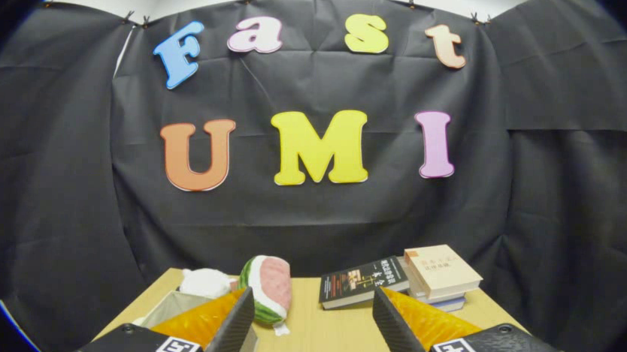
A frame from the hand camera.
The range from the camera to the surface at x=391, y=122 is 88.0 cm.
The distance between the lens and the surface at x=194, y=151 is 87.9 cm.
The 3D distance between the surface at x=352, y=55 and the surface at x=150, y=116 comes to 90.9 cm.
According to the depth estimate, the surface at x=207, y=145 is 88.0 cm from the camera.
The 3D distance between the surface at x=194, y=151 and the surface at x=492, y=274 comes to 153.3 cm.
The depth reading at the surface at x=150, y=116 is 85.7 cm.
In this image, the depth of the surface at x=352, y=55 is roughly 86.0 cm.
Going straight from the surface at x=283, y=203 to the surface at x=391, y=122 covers 54.2 cm.
